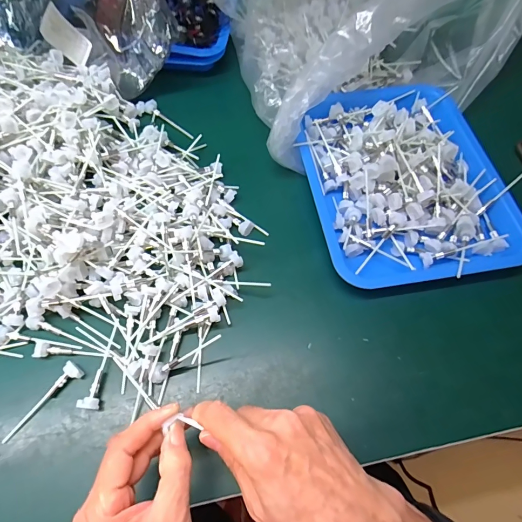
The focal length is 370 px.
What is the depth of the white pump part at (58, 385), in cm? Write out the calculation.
Edges: (72, 361), (4, 444)
Physical size ≈ 10.1 cm
Size in pixels = √((72 - 4)² + (444 - 361)²) = 107 px
Depth = focal length · physical size / size in pixels = 370 · 10.1 / 107 = 34.9 cm
